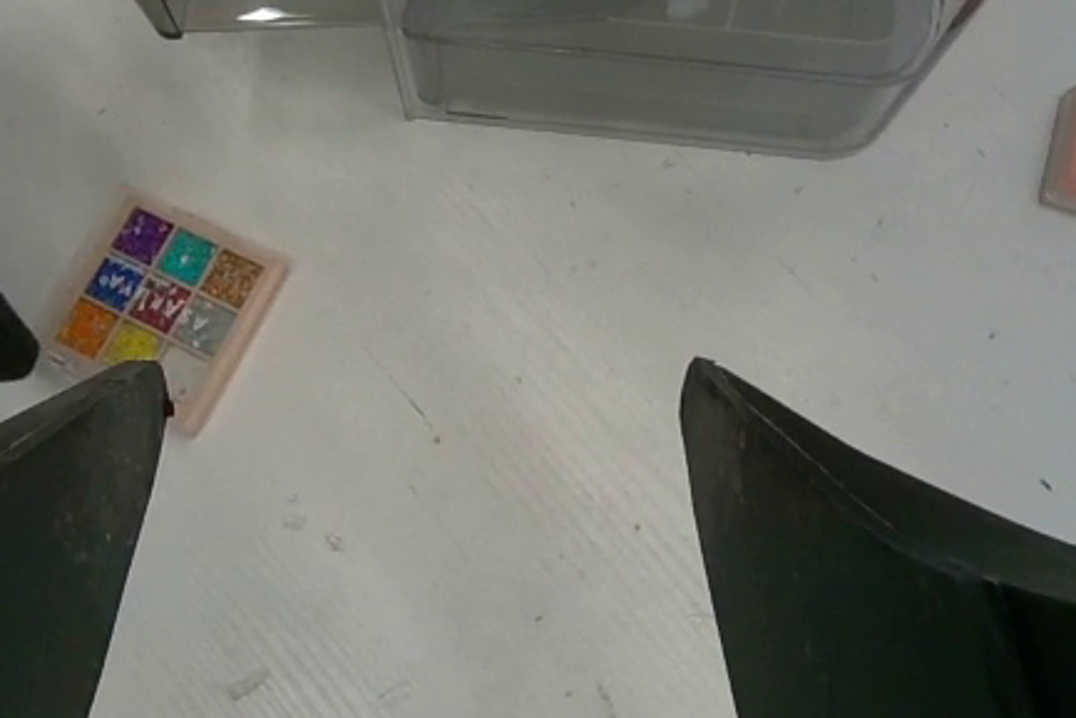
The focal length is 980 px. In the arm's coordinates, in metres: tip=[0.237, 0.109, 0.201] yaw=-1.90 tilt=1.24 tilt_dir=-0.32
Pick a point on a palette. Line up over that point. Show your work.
Palette: at (172, 291)
Spot straight below the gripper: (466, 524)
Offset right in the image: about -0.107 m
Offset up in the image: about 0.081 m
Image right, in the arm's axes = (cos(yaw), sin(yaw)) = (cos(-1.90), sin(-1.90)) = (-0.323, -0.946)
Image up, in the arm's axes = (-sin(yaw), cos(yaw)) = (0.946, -0.323)
Move = offset right * image right + offset up * image up = -0.107 * (-0.323, -0.946) + 0.081 * (0.946, -0.323) = (0.111, 0.075) m
Target = tip + move = (0.237, 0.109) + (0.111, 0.075) = (0.348, 0.184) m
Distance to move = sqrt(0.111^2 + 0.075^2) = 0.134 m
Lined up before the move (within 0.02 m)? 0.134 >= 0.02, so no
